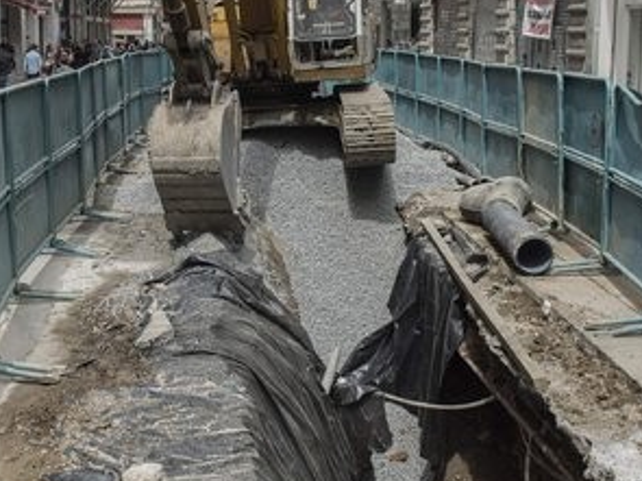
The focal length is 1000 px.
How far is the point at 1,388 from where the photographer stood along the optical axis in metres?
5.43

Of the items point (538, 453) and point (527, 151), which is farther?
point (527, 151)

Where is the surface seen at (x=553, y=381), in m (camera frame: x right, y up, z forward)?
(1.45, -0.88, 6.43)

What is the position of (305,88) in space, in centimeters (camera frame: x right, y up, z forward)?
(-21, 205, 1337)

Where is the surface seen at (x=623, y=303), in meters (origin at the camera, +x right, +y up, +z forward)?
(2.24, -0.46, 7.64)

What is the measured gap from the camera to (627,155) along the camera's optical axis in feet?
25.8

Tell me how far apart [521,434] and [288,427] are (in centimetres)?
263

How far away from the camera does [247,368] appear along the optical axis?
5.31 meters

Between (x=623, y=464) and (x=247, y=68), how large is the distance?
27.8ft

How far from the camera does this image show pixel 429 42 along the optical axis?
104 feet

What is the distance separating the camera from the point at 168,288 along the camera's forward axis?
6534 millimetres

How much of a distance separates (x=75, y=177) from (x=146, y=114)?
792 centimetres

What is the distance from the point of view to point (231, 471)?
4245 mm

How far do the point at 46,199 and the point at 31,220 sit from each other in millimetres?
686

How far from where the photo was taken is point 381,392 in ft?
26.8

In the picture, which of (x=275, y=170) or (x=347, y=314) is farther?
(x=275, y=170)

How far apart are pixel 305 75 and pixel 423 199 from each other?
224 cm

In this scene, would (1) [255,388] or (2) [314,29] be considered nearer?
(1) [255,388]

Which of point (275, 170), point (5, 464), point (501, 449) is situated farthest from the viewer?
point (275, 170)

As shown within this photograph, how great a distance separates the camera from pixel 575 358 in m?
6.75

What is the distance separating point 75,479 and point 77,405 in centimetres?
87

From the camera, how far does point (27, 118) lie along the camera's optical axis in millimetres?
7629

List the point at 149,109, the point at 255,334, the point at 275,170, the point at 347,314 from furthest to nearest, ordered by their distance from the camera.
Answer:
1. the point at 149,109
2. the point at 275,170
3. the point at 347,314
4. the point at 255,334
